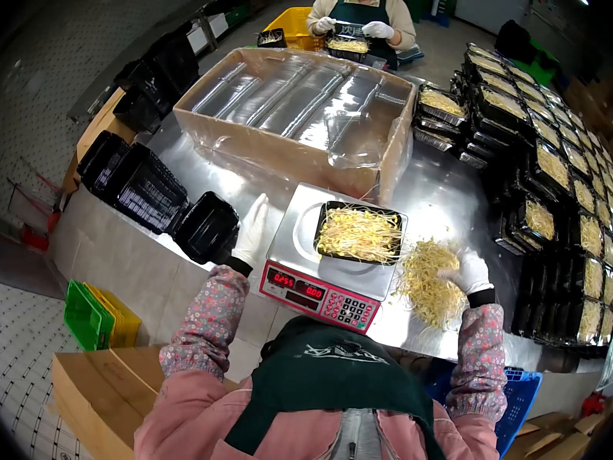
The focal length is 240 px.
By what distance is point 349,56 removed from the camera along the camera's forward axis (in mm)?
753

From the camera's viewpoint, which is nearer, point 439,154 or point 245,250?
point 245,250

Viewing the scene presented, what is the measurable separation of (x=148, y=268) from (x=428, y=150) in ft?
6.37

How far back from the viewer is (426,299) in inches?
22.49

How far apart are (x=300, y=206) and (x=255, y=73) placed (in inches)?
27.74

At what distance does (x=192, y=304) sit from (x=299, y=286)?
270 mm

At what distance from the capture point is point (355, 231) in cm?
47.3

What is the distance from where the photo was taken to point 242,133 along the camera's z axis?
0.60 metres

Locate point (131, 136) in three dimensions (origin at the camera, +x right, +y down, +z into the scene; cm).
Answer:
(-91.2, -48.3, 90.6)

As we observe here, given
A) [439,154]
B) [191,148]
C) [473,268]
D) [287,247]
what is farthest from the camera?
[191,148]

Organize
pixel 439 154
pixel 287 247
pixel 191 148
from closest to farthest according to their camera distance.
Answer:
pixel 287 247 → pixel 439 154 → pixel 191 148

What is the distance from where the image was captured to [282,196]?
74.8 centimetres

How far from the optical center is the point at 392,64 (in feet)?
3.21

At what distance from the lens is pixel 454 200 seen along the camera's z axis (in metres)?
0.69

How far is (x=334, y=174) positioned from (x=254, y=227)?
0.837 ft

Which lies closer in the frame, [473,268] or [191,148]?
[473,268]

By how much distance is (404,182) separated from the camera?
73.1cm

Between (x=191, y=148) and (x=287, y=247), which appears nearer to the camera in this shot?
(x=287, y=247)

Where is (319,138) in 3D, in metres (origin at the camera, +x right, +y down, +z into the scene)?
(0.032, -0.231, 0.563)

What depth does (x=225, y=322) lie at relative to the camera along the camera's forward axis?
1.240 feet

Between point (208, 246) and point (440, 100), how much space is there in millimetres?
850

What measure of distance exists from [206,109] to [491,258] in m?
1.06

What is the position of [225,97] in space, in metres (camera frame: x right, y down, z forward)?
(-0.283, -0.462, 0.696)
